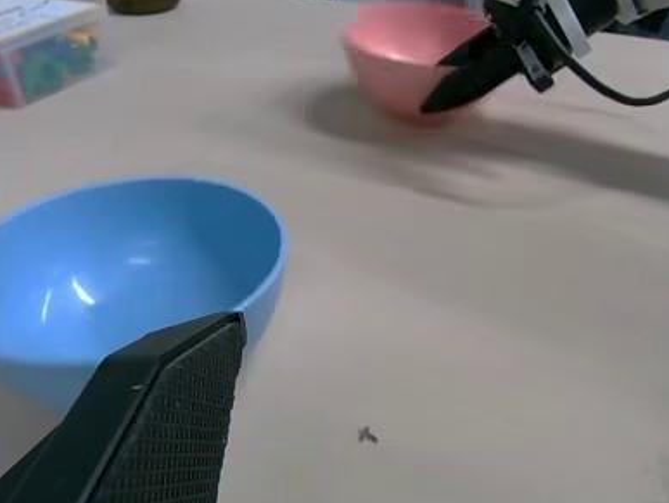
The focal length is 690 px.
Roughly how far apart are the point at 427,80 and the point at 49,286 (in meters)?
0.272

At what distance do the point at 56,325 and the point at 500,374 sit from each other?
210 mm

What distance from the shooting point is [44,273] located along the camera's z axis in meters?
0.349

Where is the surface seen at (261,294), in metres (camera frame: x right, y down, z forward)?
(-0.027, 0.017, 0.266)

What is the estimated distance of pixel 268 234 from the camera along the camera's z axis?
0.321 meters

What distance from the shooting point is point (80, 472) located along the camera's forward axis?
0.063 meters

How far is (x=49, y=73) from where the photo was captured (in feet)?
2.085

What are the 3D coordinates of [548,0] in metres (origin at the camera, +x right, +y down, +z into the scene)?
(0.126, -0.148, 0.396)

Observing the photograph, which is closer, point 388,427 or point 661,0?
point 388,427

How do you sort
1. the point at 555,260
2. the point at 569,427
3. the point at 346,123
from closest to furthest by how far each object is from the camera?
the point at 569,427, the point at 555,260, the point at 346,123

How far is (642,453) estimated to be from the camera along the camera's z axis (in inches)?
10.31

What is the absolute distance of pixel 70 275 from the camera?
1.173ft

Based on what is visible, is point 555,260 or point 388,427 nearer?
point 388,427

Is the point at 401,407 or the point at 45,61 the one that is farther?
the point at 45,61

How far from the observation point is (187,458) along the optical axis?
0.262ft

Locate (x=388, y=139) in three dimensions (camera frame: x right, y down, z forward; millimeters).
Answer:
(40, -82, 506)

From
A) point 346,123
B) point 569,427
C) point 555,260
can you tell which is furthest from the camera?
point 346,123

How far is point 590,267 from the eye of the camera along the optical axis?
1.202 feet

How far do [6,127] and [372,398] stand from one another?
0.425 meters

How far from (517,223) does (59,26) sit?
18.09 inches

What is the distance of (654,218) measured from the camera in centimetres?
40.3

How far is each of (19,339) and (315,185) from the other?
0.676 ft
